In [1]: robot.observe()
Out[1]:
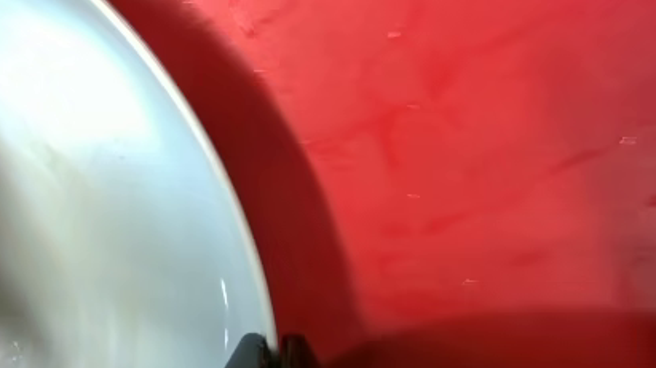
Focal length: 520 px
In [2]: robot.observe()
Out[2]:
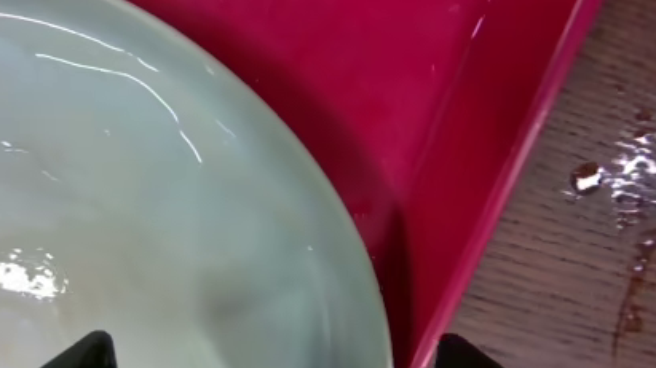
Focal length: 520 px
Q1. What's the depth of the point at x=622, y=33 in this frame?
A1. 12 centimetres

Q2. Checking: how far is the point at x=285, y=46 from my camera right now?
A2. 11 centimetres

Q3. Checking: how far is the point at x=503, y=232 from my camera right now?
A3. 13 centimetres

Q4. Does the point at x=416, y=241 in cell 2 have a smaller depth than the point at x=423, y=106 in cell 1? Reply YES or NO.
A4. NO

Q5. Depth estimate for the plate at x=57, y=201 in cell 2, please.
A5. 11 centimetres

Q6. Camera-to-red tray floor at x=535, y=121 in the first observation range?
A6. 9 centimetres

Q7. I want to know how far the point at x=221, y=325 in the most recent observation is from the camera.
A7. 12 centimetres

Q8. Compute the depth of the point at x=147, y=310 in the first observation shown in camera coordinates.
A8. 10 centimetres

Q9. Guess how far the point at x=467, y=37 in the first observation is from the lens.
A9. 9 centimetres

